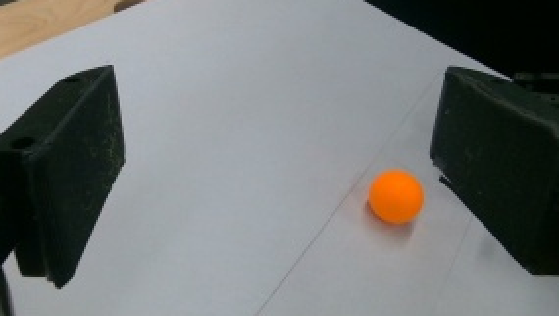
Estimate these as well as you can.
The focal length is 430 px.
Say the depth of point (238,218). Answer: about 312 millimeters
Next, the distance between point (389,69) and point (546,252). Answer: about 437 millimeters
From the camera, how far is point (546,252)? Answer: about 82 millimeters
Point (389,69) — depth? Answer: about 495 millimeters
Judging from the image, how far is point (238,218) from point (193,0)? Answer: about 299 millimeters
